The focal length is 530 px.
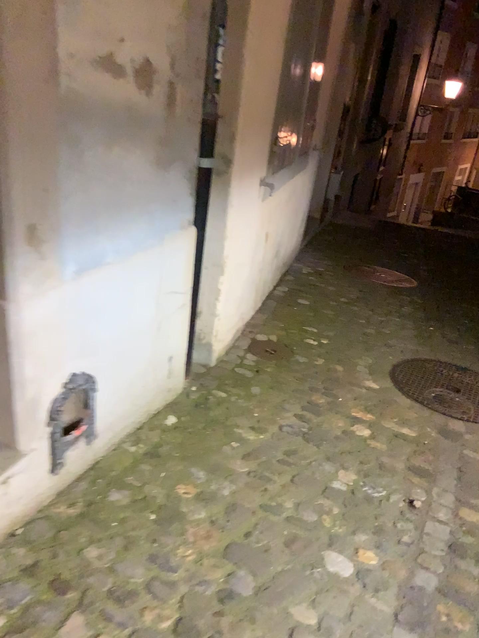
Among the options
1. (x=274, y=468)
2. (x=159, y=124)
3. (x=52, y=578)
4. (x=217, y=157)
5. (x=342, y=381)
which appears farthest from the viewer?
(x=342, y=381)

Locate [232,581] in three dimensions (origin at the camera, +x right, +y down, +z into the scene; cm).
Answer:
(-2, 78, 152)

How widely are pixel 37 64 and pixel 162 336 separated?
121cm

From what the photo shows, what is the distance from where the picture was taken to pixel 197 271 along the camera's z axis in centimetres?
250

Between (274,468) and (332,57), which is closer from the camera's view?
(274,468)

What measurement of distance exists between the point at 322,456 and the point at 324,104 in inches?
142

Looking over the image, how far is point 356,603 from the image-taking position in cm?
153

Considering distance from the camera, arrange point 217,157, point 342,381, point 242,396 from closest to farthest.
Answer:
1. point 217,157
2. point 242,396
3. point 342,381

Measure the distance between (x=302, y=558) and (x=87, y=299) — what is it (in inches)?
41.2

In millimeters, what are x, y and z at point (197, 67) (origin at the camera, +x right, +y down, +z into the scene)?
(-147, -867, 1872)

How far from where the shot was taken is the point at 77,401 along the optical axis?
5.66 ft

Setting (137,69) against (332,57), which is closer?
(137,69)

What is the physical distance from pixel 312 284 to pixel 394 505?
264cm

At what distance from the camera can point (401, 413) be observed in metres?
2.65

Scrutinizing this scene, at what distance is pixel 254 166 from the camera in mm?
2762

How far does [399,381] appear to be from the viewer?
299 centimetres

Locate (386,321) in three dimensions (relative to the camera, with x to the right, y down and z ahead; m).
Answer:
(1.09, 0.07, 3.88)

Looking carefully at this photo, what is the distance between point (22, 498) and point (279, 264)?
9.80 ft

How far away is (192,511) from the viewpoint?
176cm

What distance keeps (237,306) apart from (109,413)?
131 centimetres

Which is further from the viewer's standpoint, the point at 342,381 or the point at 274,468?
the point at 342,381

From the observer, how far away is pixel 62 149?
137 centimetres

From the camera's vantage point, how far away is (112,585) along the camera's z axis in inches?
56.9
